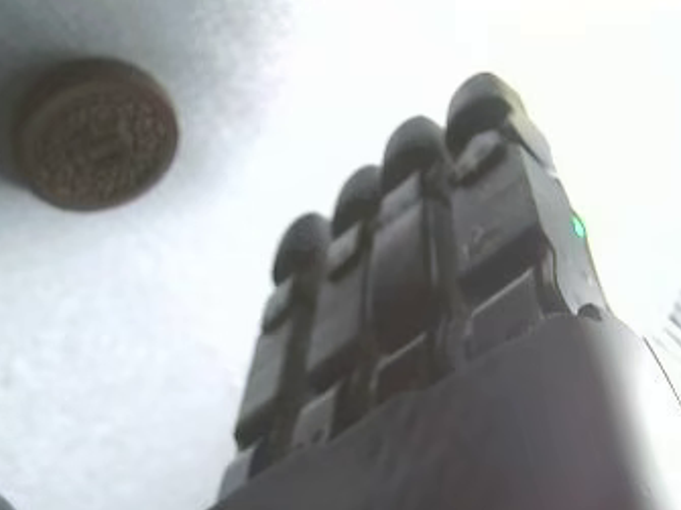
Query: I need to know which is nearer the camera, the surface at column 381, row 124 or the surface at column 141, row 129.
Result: The surface at column 141, row 129.
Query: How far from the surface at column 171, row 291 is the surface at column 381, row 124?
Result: 99 mm.
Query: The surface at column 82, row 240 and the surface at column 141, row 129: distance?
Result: 49 mm.
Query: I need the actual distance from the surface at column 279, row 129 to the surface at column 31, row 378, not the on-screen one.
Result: 133 mm.
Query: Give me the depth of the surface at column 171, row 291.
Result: 252 mm.
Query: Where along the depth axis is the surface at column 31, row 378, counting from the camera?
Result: 246 mm.
